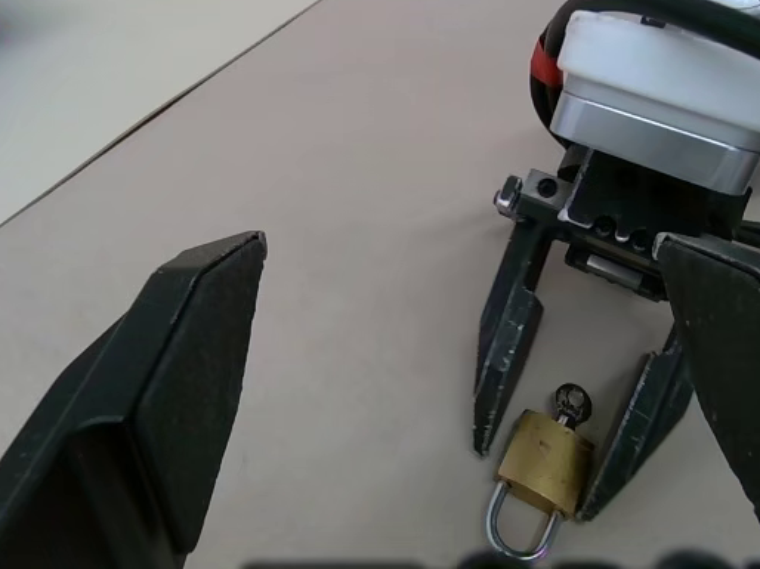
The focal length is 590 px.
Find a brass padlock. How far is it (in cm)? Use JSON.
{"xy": [546, 464], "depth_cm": 16.5}
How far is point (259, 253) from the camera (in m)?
0.10
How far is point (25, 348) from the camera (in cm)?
19.4
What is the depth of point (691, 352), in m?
0.09
